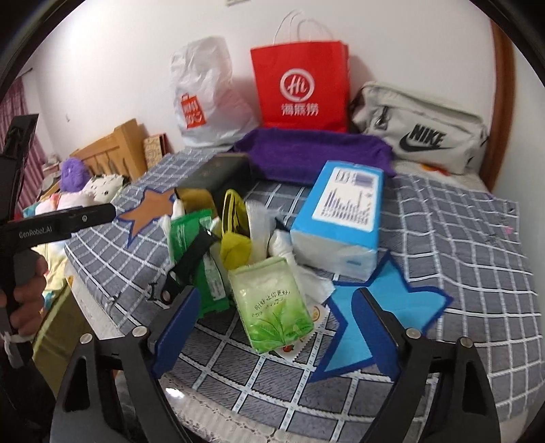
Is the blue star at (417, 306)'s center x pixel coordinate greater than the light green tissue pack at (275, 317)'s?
Yes.
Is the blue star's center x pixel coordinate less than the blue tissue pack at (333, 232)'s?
No.
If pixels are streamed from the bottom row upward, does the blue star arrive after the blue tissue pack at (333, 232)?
No.
